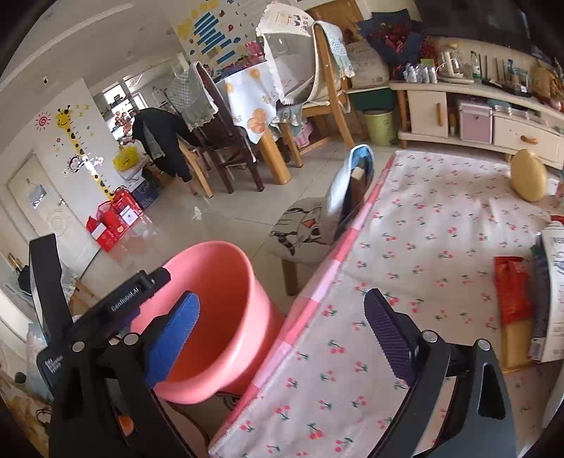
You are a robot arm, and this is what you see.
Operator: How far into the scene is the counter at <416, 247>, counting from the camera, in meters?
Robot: 0.230m
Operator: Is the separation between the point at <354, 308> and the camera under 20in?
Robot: yes
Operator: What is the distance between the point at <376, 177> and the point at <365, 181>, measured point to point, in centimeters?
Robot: 79.5cm
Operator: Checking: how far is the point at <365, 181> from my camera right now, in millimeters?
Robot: 423mm
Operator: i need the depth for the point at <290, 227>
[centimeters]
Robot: 65.4cm
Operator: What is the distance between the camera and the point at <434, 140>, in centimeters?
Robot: 100.6cm
